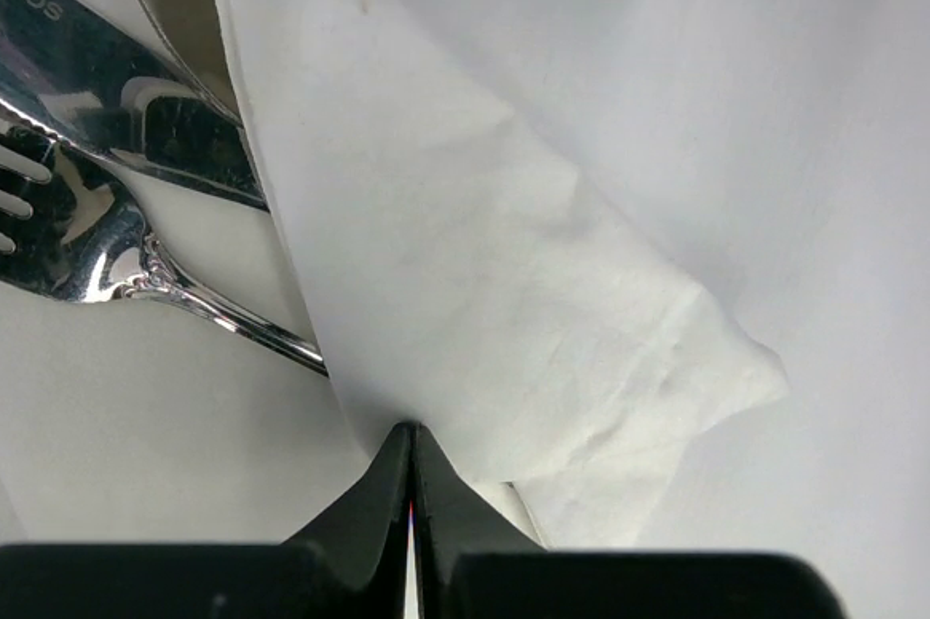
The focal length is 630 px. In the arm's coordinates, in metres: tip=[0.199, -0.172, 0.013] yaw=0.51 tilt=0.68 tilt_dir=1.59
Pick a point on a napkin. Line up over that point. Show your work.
Napkin: pixel (498, 302)
Going straight down, the gripper lands at: (403, 443)
Offset right in the picture ≈ 0.022 m
Offset up in the picture ≈ 0.033 m
Picture right, in the arm's axes = (cos(yaw), sin(yaw)) = (cos(0.51), sin(0.51)) = (0.873, 0.488)
Picture up, in the arm's axes = (-sin(yaw), cos(yaw)) = (-0.488, 0.873)
Move = offset right × picture right + offset up × picture up = 0.022 × (0.873, 0.488) + 0.033 × (-0.488, 0.873) = (0.003, 0.040) m
Goal = tip + move = (0.199, -0.172) + (0.003, 0.040) = (0.202, -0.132) m
Distance to move = √(0.003² + 0.040²) = 0.040 m
Already lined up (within 0.02 m)? 0.040 ≥ 0.02, so no
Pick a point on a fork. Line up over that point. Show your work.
Fork: pixel (74, 228)
Going straight down, the gripper lands at: (403, 443)
Offset right in the picture ≈ -0.063 m
Offset up in the picture ≈ 0.053 m
Picture right, in the arm's axes = (cos(yaw), sin(yaw)) = (cos(0.51), sin(0.51)) = (0.873, 0.488)
Picture up, in the arm's axes = (-sin(yaw), cos(yaw)) = (-0.488, 0.873)
Move = offset right × picture right + offset up × picture up = -0.063 × (0.873, 0.488) + 0.053 × (-0.488, 0.873) = (-0.081, 0.016) m
Goal = tip + move = (0.199, -0.172) + (-0.081, 0.016) = (0.118, -0.156) m
Distance to move = √((-0.081)² + 0.016²) = 0.083 m
Already lined up (within 0.02 m)? 0.083 ≥ 0.02, so no
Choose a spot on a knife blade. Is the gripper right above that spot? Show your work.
Knife blade: pixel (85, 80)
Going straight down, the gripper lands at: (403, 443)
Offset right in the picture ≈ -0.059 m
Offset up in the picture ≈ 0.077 m
Picture right, in the arm's axes = (cos(yaw), sin(yaw)) = (cos(0.51), sin(0.51)) = (0.873, 0.488)
Picture up, in the arm's axes = (-sin(yaw), cos(yaw)) = (-0.488, 0.873)
Move = offset right × picture right + offset up × picture up = -0.059 × (0.873, 0.488) + 0.077 × (-0.488, 0.873) = (-0.089, 0.038) m
Goal = tip + move = (0.199, -0.172) + (-0.089, 0.038) = (0.110, -0.134) m
Distance to move = √((-0.089)² + 0.038²) = 0.097 m
Lined up (within 0.02 m)? 0.097 ≥ 0.02, so no
